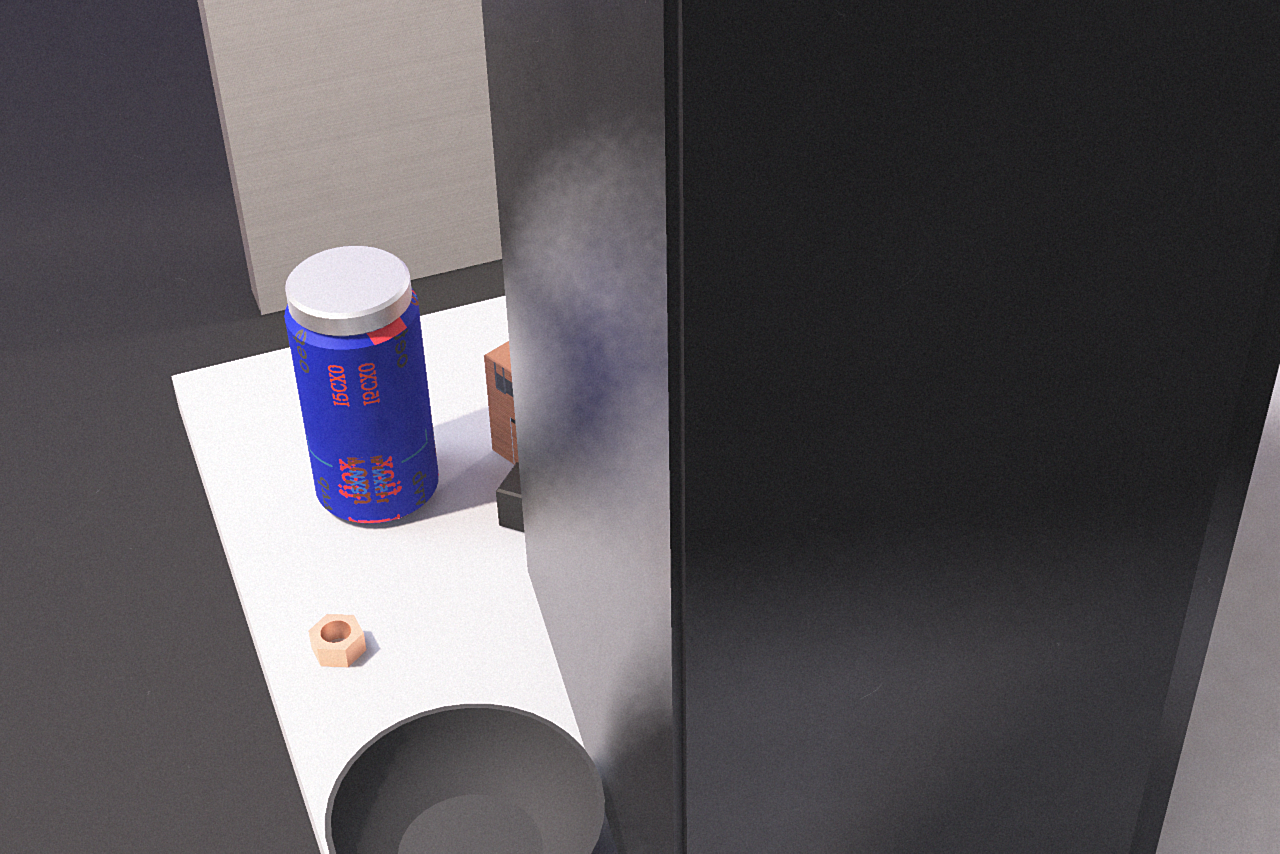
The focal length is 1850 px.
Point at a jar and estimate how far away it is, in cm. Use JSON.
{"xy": [362, 383], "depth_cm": 98.8}
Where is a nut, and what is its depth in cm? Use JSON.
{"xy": [333, 631], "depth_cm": 98.6}
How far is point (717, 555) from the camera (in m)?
0.618
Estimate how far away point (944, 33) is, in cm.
51.4
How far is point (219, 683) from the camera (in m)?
2.048
